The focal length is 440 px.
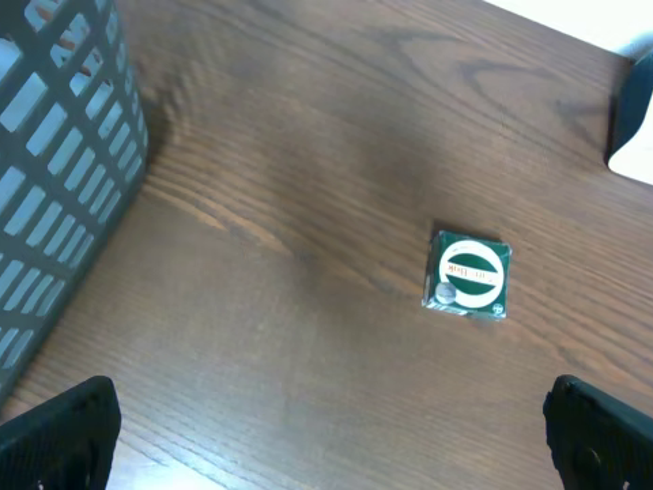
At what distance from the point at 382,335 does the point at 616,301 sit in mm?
222

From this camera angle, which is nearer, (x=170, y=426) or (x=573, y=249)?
(x=170, y=426)

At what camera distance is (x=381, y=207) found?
40.1 centimetres

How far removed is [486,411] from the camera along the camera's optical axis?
0.359m

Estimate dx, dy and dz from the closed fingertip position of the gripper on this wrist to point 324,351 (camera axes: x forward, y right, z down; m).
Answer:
(0.264, -0.001, 0.053)

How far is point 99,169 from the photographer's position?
0.912 feet

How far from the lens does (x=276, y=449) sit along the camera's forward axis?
0.335 m

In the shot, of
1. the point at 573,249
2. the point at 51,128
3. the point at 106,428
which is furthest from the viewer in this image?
the point at 573,249

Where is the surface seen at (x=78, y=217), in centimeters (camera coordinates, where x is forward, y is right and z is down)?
(27.7, -15.6, -1.8)

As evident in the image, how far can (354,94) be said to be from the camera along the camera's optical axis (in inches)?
17.03

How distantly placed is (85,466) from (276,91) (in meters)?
0.387

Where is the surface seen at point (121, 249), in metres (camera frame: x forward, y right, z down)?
(0.364, -0.169, 0.004)

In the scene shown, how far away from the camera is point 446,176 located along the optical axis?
0.417m

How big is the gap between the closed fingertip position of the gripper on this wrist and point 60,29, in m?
0.195

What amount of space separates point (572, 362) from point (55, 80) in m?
0.419

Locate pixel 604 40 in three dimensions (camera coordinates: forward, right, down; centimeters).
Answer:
(47.4, 30.2, -22.2)

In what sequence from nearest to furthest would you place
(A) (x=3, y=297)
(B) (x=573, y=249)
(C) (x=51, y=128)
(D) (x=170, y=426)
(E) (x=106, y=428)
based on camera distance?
(E) (x=106, y=428), (C) (x=51, y=128), (A) (x=3, y=297), (D) (x=170, y=426), (B) (x=573, y=249)

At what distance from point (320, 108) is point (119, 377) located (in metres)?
0.292

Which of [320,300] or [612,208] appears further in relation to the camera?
[612,208]

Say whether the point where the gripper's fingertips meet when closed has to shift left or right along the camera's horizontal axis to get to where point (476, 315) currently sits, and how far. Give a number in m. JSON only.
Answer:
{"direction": "right", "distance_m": 0.124}

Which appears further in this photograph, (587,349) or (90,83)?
(587,349)

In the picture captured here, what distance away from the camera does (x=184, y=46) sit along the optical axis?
428 mm

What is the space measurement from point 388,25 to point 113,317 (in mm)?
387

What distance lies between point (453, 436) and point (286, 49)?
1.263ft

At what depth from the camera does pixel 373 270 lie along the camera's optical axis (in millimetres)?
383

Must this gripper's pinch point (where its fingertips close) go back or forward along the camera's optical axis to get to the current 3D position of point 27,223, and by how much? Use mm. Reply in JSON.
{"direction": "forward", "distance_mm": 131}

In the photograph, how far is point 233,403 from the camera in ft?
1.118
